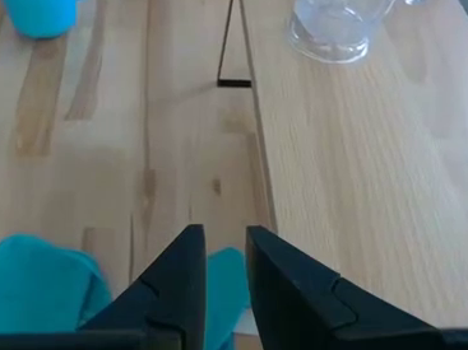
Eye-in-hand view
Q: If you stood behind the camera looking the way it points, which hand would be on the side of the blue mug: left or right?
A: Left
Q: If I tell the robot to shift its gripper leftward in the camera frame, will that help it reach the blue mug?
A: Yes
